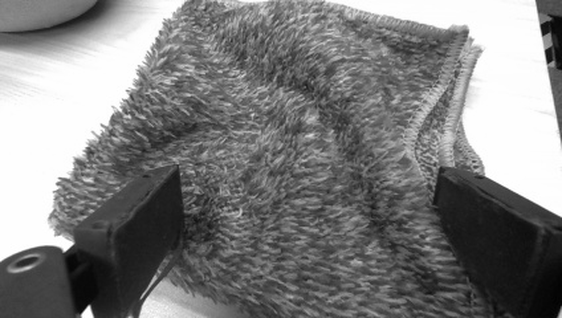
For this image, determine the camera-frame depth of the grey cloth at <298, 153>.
Estimated at 10.3 centimeters.
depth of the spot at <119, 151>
It's 10.1 centimeters away.
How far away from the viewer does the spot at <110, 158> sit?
Estimated at 10.0 centimeters.
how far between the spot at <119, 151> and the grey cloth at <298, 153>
It's about 6.3 centimeters.
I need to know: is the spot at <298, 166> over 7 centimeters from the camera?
Yes
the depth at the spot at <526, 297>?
I'd estimate 6.0 centimeters.
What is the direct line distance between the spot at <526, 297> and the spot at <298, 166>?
They're about 6.6 centimeters apart.
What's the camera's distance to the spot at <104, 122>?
Estimated at 14.4 centimeters.
